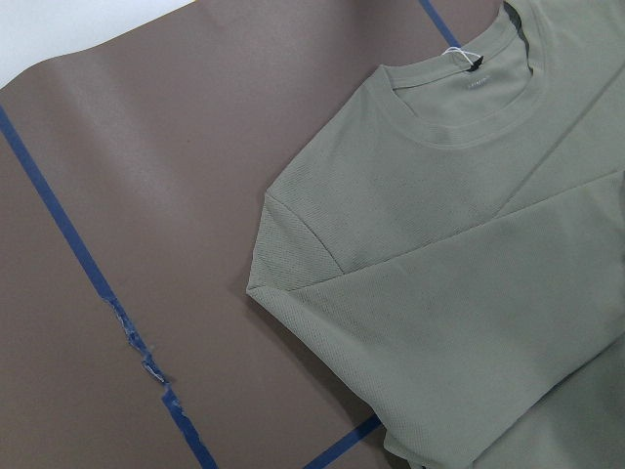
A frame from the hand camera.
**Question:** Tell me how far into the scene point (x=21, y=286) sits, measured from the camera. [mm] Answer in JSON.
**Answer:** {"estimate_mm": 353}

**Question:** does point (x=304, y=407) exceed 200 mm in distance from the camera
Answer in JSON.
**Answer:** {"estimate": true}

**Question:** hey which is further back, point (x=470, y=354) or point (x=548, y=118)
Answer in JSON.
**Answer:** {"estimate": "point (x=548, y=118)"}

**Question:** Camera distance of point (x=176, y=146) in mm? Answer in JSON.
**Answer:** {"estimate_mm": 393}

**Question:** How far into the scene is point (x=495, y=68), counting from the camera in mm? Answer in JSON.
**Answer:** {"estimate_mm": 455}

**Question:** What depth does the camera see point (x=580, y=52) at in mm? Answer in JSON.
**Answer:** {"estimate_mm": 474}

